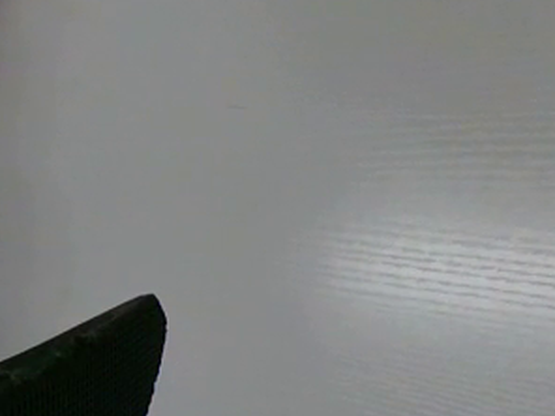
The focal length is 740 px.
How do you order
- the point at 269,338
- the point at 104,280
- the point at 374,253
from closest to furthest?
the point at 374,253 < the point at 269,338 < the point at 104,280

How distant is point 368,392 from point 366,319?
3.7cm

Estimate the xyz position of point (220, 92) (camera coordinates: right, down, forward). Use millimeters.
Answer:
(-32, -68, 446)

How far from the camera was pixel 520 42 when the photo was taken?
333 mm

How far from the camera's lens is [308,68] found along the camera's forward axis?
40.7 cm

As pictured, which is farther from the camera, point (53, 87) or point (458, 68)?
point (53, 87)

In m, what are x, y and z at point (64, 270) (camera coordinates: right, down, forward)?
(-0.139, 0.042, 0.517)

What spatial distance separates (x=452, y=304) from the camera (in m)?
0.343

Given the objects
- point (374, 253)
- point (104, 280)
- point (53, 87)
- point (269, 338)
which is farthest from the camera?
point (53, 87)

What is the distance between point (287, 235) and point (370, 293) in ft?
0.199

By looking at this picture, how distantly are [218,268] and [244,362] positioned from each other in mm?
56

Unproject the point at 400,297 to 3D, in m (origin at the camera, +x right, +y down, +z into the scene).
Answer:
(0.061, 0.044, 0.361)

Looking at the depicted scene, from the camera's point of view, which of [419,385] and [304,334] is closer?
[419,385]

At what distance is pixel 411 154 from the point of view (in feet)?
1.194

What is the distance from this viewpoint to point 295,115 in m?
0.410

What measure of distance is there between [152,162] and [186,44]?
75mm

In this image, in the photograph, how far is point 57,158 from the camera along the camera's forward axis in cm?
53.2

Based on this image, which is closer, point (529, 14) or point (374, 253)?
point (529, 14)

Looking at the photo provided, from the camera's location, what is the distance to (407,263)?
1.179 feet

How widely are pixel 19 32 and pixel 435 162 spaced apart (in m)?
0.353

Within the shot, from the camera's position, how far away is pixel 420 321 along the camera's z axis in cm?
35.2

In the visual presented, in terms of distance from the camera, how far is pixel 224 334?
42.8cm

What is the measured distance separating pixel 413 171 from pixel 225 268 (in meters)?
0.129
